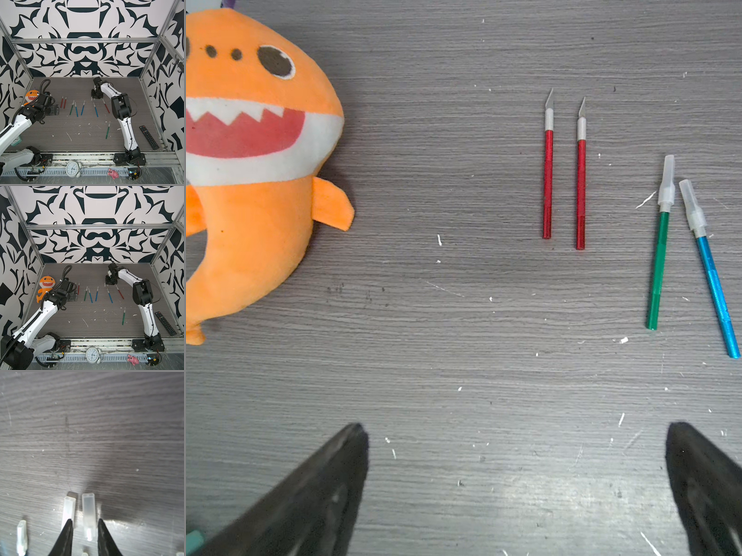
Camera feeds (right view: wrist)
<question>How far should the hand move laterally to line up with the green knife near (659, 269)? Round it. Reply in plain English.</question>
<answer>Lining my fingers up with the green knife near (659, 269) takes a sideways move of 12 cm right.</answer>
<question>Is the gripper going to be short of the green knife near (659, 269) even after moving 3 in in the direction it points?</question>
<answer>yep</answer>
